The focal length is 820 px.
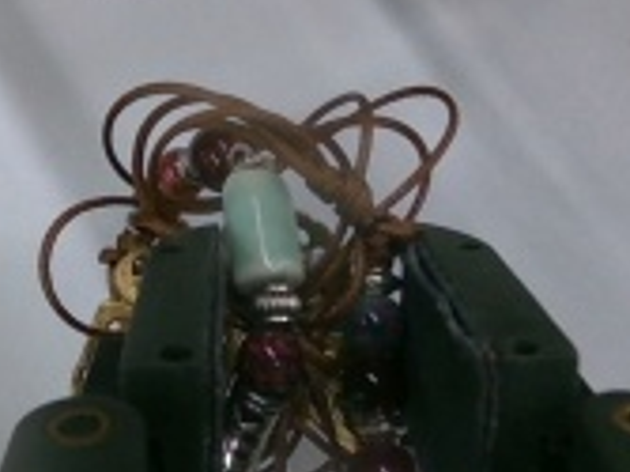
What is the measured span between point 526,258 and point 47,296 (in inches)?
3.41

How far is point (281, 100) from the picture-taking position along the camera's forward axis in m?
0.155

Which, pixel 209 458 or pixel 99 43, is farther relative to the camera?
pixel 99 43

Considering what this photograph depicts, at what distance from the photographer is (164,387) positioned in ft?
0.238

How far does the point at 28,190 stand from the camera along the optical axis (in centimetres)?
15.3

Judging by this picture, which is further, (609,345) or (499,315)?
(609,345)

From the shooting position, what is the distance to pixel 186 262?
0.090m

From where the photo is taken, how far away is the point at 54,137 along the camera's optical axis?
15.5cm

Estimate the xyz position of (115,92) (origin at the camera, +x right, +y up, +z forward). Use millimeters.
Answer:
(-39, 28, 157)

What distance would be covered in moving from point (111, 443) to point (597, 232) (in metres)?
0.106

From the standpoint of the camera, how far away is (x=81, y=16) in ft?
0.527

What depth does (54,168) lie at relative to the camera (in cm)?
15.4

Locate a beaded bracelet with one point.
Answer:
(273, 341)

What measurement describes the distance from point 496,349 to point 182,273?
0.033 m

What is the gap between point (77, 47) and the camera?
0.159 metres

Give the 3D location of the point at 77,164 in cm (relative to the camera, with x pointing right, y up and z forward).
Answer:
(-4.6, 1.4, 15.4)

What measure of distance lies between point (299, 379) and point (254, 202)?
0.82 inches
